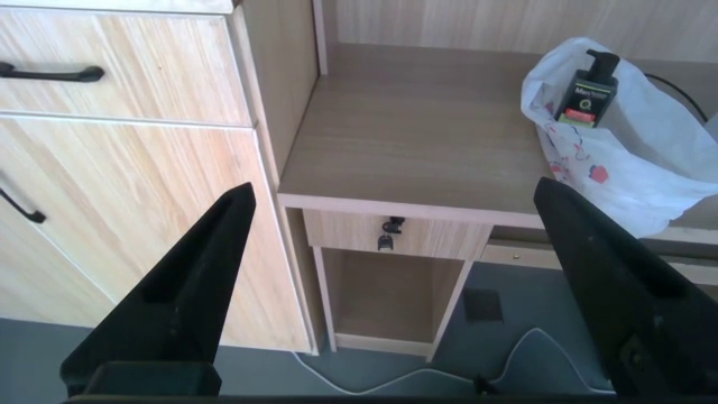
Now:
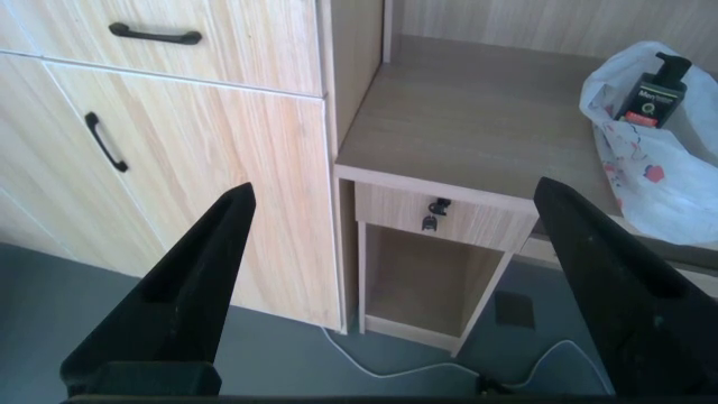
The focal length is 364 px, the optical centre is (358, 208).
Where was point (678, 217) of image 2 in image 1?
[626, 214]
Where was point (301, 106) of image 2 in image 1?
[230, 137]
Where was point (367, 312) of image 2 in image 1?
[336, 331]
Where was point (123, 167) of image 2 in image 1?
[40, 218]
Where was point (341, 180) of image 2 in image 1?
[287, 208]
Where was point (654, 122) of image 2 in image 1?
[592, 118]
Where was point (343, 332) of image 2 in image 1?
[315, 354]
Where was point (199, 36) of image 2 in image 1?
[100, 71]
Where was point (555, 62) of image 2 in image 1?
[493, 61]
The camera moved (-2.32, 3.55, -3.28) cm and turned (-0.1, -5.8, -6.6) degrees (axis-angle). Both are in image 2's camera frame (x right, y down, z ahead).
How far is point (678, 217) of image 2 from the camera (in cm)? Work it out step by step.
Same point in image 1: (626, 214)
Lens distortion: small
Corrected for the turn = (626, 214) rotated by (0.1, 5.8, 6.6) degrees = (685, 250)
Parallax in y = 250 - 217 = 33 px
Pixels from centre = 250 - 208 = 42 px
Depth = (focal length · move down - pixels from centre · move ahead) / parallax = (364 · 3.55 - 42 · (-3.28)) / 33 = (1292.2 - (-137.76)) / 33 = 1429.96 / 33 = 43.3 cm
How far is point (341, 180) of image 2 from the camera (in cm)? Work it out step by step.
Same point in image 1: (287, 208)
Lens distortion: small
Corrected for the turn = (287, 208) rotated by (0.1, 5.8, 6.6) degrees = (325, 201)
Parallax in y = 201 - 180 = 21 px
Pixels from centre = 201 - 208 = -7 px
Depth = (focal length · move down - pixels from centre · move ahead) / parallax = (364 · 3.55 - (-7) · (-3.28)) / 21 = (1292.2 - 22.96) / 21 = 1269.24 / 21 = 60.4 cm
